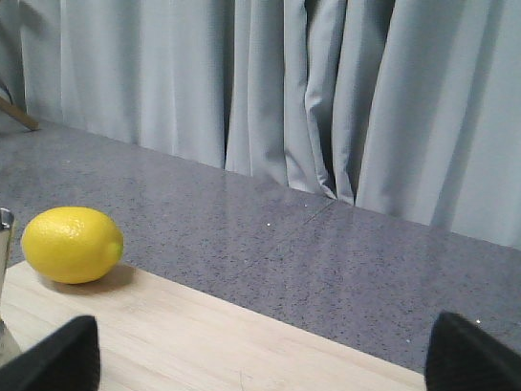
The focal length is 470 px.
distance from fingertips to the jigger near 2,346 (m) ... 0.227
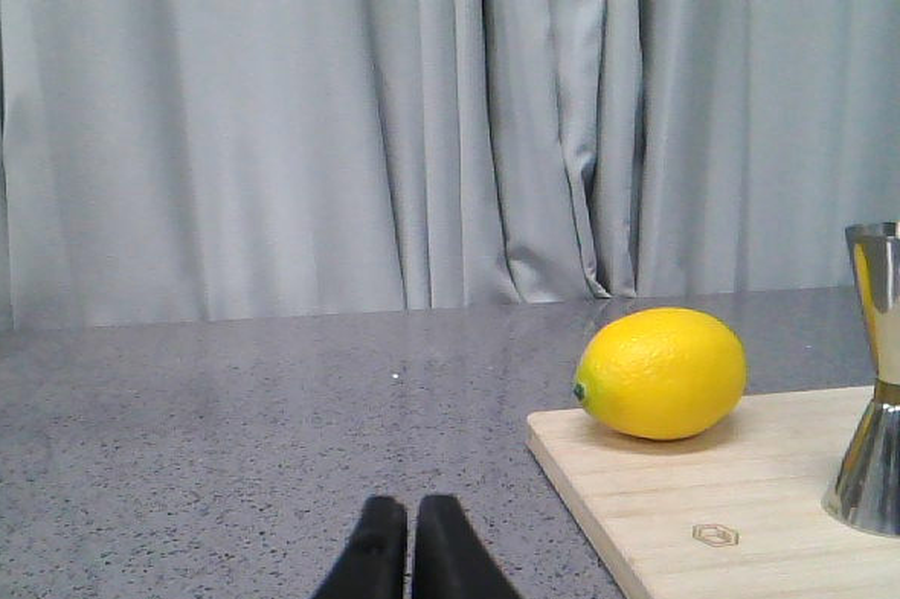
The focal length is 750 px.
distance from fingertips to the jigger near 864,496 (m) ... 0.252
